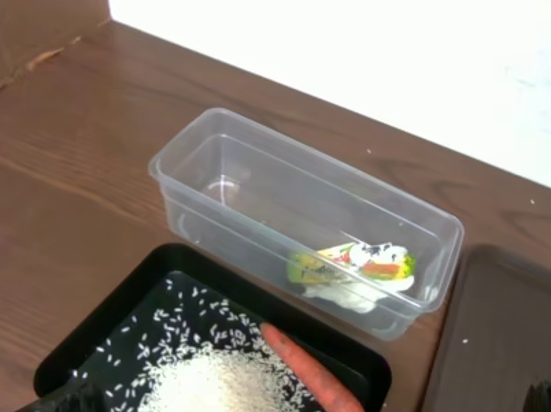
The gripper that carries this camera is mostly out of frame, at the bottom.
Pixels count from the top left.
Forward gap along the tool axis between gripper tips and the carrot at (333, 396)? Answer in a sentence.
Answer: Along the gripper's pointing direction, the carrot at (333, 396) lies ahead of the fingertips by 9.4 inches.
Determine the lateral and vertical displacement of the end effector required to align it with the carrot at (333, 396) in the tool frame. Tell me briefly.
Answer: Shift 0.5 inches to the right and 9.2 inches down.
